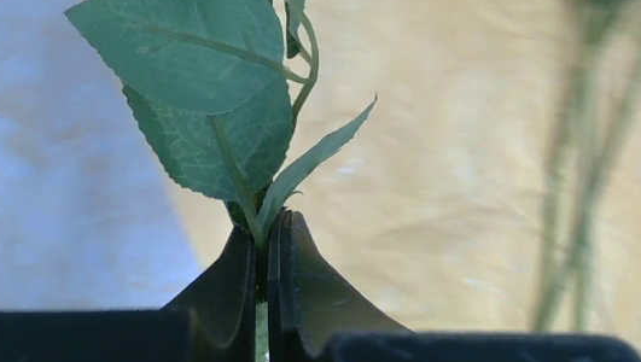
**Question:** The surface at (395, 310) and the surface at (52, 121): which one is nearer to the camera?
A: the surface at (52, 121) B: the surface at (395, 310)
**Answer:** A

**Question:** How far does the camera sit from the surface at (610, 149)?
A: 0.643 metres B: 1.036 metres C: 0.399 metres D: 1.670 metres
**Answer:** C

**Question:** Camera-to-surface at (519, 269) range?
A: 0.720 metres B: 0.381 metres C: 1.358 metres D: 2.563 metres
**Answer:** B

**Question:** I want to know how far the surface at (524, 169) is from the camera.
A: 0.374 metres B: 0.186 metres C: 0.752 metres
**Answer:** A

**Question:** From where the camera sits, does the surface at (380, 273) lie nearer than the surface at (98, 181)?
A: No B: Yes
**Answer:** A

